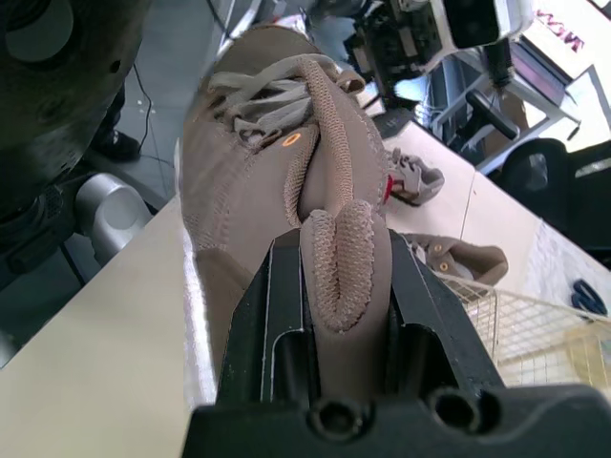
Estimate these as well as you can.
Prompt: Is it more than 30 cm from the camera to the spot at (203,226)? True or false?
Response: false

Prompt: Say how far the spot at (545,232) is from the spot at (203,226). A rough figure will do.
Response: Around 82 cm, point to point.

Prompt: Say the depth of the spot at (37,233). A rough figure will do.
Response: 44 cm, roughly.

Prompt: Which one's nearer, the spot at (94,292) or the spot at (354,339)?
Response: It looks like the spot at (354,339) is nearer.

